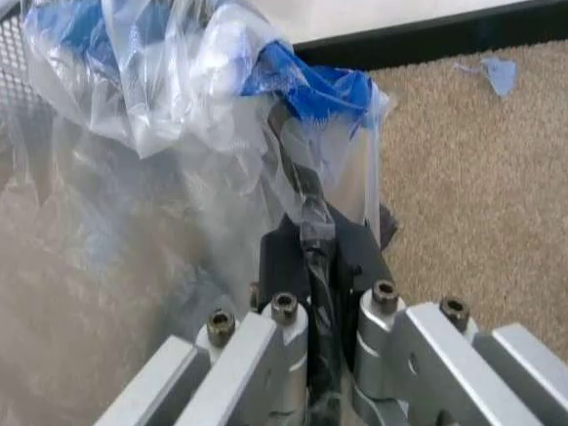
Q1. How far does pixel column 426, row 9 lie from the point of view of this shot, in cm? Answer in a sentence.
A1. In this image, the depth of pixel column 426, row 9 is roughly 42.7 centimetres.

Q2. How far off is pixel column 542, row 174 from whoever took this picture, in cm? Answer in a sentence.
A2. Pixel column 542, row 174 appears at a camera distance of 37.7 centimetres.

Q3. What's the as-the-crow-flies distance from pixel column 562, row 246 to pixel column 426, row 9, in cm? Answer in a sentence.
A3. Between pixel column 562, row 246 and pixel column 426, row 9, the distance is 26.6 centimetres.

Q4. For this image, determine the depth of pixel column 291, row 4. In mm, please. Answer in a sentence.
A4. In this image, the depth of pixel column 291, row 4 is roughly 427 millimetres.

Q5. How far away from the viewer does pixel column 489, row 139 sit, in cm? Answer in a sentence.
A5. Pixel column 489, row 139 is at a depth of 40.8 centimetres.

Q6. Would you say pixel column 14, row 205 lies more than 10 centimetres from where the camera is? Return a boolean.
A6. true

